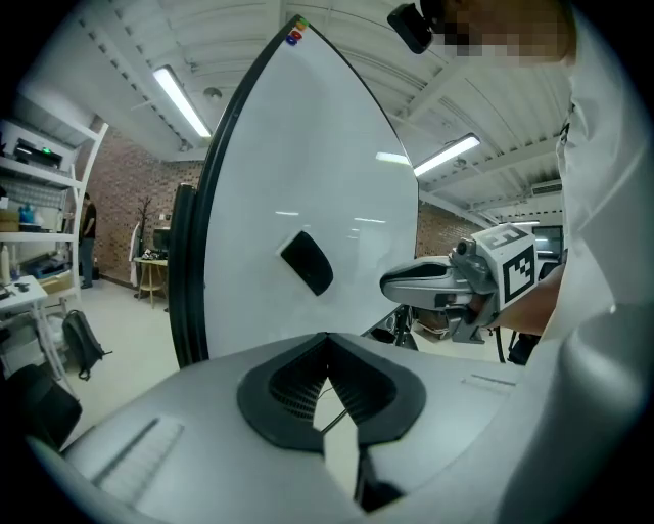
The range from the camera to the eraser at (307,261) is 11.1 inches.
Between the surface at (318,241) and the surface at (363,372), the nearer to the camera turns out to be the surface at (363,372).
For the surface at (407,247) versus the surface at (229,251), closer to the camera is the surface at (229,251).
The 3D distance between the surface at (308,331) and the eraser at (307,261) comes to 5.8 inches.
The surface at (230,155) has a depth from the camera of 6.2 inches.
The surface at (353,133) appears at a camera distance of 13.8 inches.
